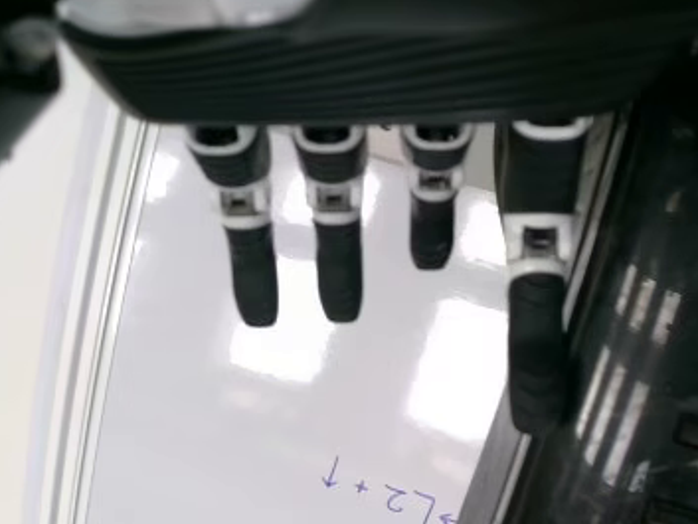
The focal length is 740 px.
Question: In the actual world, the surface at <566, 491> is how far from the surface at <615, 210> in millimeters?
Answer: About 32 mm.

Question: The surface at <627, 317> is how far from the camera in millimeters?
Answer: About 75 mm.

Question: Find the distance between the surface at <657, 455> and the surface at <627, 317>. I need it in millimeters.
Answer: About 16 mm.

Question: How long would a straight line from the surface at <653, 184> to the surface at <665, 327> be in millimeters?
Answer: About 15 mm.

